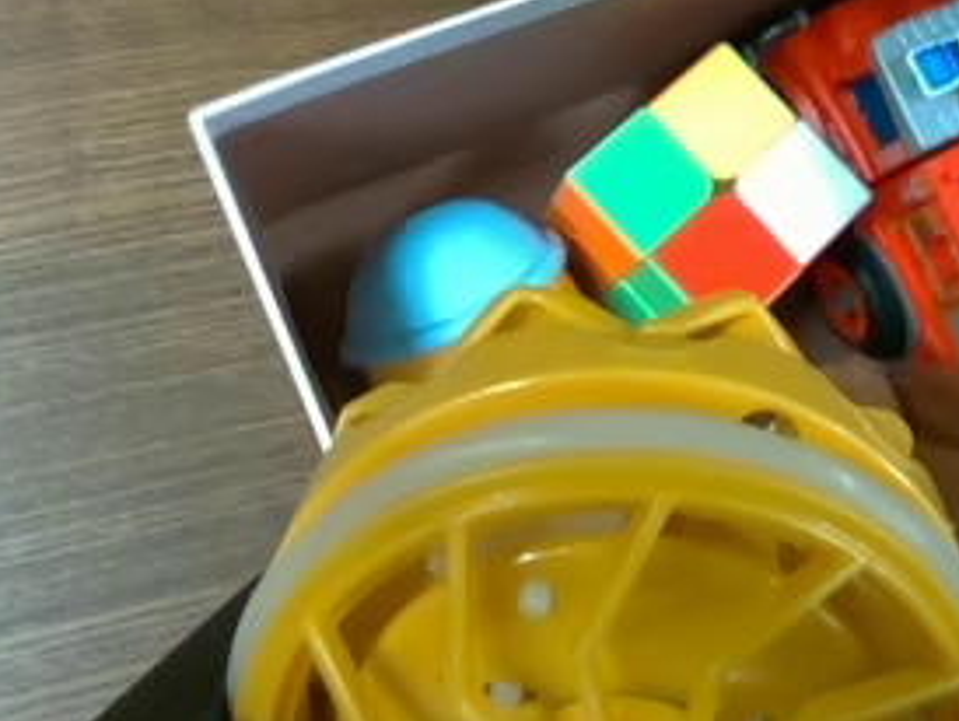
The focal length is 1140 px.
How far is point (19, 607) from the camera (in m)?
0.25
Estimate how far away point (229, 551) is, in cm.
26.2
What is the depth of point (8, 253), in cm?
26.7
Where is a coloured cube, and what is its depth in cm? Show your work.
Pixel: (712, 197)
Edges: (620, 126), (783, 290)
Apparent span = sqrt((783 - 620)^2 + (290 - 126)^2) = 231 px
True span: about 4.6 cm
Depth = focal length * true span / apparent span = 1140 * 4.6 / 231 = 22.7 cm
